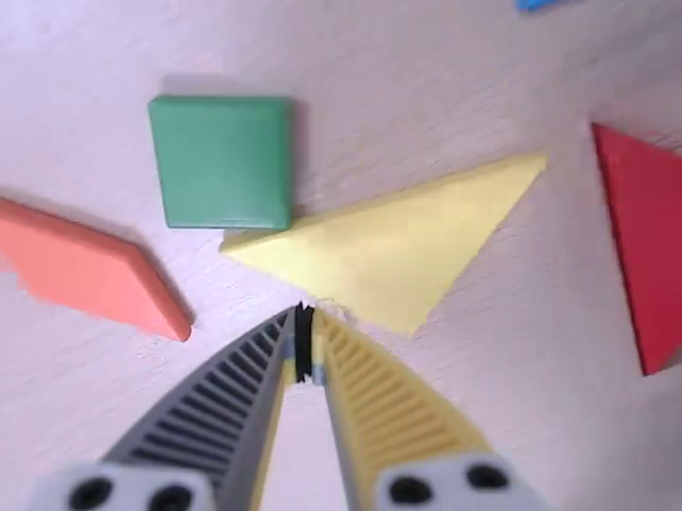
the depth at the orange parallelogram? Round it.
around 14 cm

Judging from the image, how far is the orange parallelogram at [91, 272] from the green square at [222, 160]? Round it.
around 5 cm

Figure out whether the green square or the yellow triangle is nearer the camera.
the green square

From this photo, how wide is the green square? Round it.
around 4 cm

